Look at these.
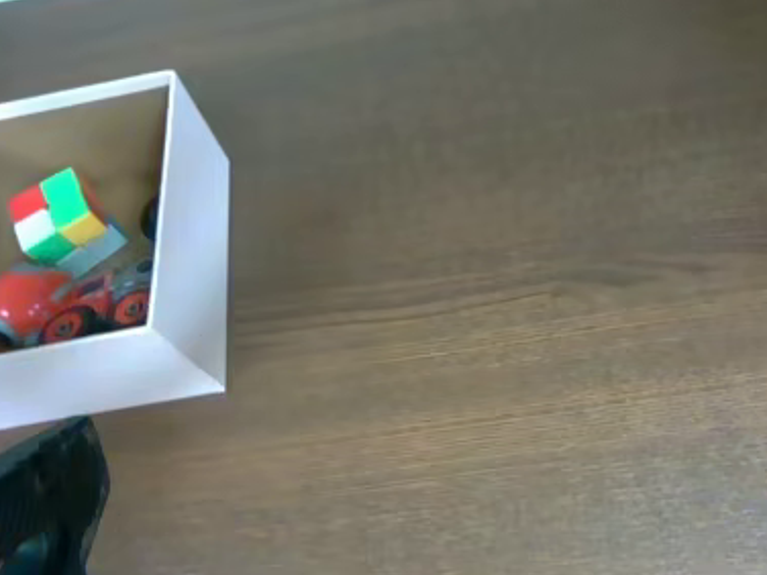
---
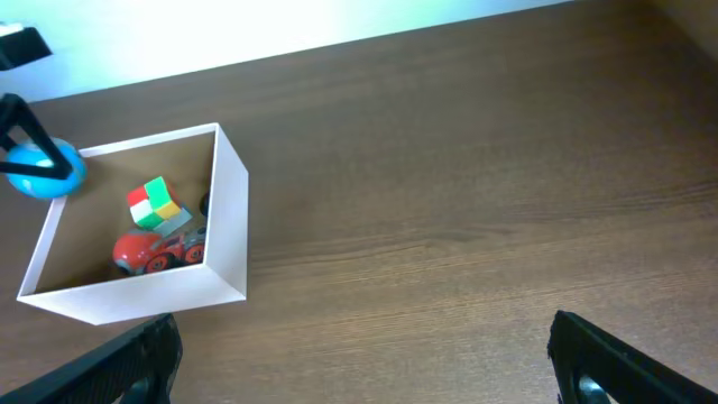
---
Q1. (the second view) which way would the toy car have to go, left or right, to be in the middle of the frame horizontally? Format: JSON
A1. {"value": "right"}

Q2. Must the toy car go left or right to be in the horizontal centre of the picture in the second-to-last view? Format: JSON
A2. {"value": "right"}

